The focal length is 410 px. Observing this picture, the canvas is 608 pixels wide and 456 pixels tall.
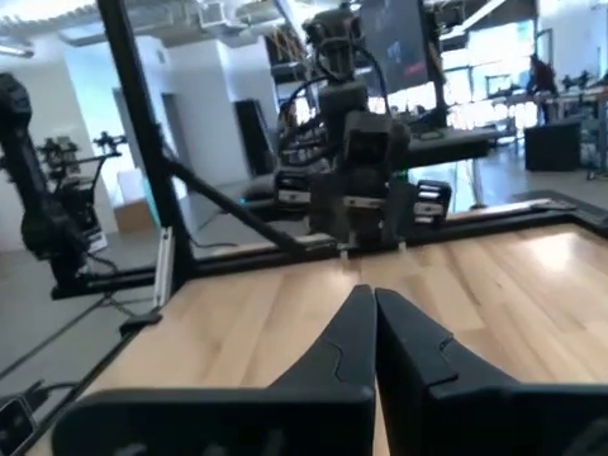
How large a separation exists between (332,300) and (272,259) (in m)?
0.217

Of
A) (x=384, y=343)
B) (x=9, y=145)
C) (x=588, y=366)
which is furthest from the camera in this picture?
(x=9, y=145)

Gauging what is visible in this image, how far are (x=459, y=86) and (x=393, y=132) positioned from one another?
4909mm

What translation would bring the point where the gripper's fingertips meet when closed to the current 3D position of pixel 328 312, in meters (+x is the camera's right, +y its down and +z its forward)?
(0.015, 0.096, 0.450)

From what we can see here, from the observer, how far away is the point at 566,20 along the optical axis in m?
4.375

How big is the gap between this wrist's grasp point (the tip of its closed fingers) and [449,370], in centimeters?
4.7

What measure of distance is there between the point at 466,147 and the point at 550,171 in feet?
13.472

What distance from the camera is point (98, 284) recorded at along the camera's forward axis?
83.2 centimetres

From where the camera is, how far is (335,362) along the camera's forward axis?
64 millimetres

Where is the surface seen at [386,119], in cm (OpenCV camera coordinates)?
(8.9, -11.5, 43.2)

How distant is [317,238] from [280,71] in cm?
483.3

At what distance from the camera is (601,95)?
3.995 m

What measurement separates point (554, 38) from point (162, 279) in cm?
535.5

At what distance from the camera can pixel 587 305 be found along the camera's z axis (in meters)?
0.443

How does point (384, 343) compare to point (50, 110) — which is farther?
point (50, 110)

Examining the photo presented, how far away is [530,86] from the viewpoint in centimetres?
454.4

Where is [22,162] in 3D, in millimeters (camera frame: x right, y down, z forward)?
(-480, -112, 739)

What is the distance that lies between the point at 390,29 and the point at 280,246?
2.281 feet

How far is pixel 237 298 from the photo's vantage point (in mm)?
669

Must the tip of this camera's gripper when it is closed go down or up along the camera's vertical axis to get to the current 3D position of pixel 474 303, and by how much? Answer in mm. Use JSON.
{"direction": "down", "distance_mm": 76}

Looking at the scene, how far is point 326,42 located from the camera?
1.980ft

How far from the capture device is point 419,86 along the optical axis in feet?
3.344

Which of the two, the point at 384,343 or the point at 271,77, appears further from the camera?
the point at 271,77

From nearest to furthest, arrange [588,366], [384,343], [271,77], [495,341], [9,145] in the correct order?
1. [384,343]
2. [588,366]
3. [495,341]
4. [9,145]
5. [271,77]

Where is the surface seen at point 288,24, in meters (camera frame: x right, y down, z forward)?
(-0.189, -2.531, 5.131)

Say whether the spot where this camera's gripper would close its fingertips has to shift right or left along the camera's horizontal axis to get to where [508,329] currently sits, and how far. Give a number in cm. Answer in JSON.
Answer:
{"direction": "right", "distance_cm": 20.6}
